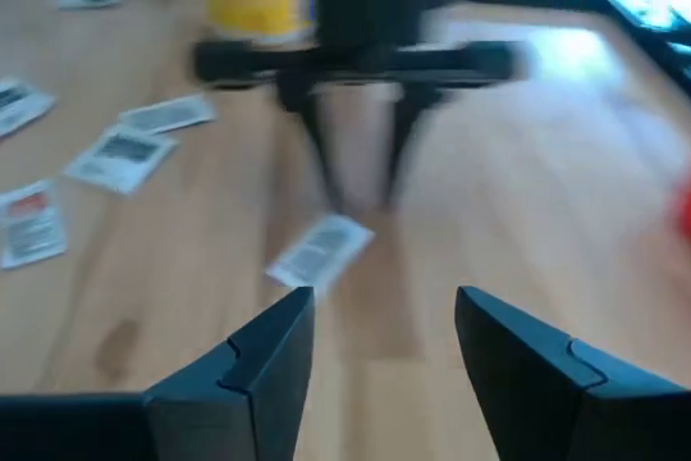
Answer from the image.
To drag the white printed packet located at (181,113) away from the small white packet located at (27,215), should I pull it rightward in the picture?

yes

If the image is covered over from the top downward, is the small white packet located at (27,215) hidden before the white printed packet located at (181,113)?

no

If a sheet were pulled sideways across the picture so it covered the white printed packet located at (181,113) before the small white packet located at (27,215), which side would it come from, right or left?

right

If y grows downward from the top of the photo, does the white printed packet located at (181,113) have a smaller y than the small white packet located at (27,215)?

yes

